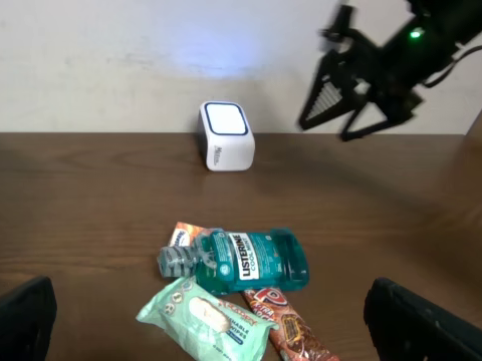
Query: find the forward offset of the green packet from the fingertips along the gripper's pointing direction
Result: 5.7in
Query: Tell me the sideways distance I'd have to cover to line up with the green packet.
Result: 0.3in right
